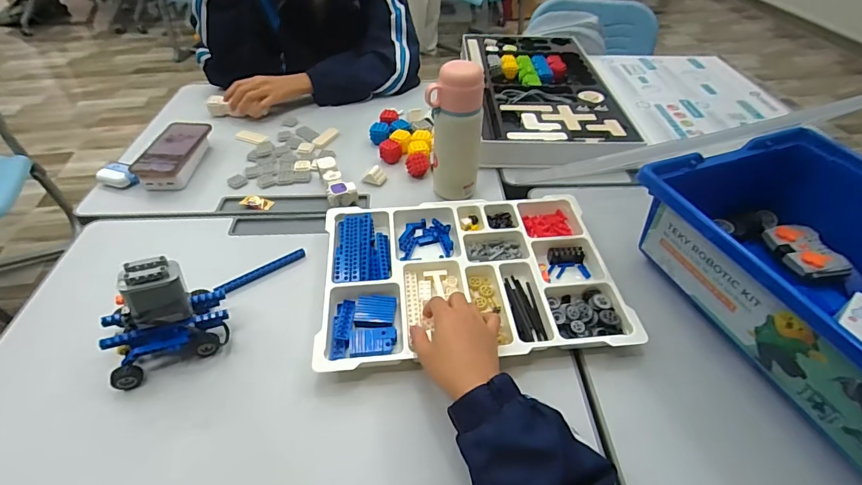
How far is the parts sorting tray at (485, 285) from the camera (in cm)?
57.7
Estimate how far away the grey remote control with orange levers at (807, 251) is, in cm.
59.5
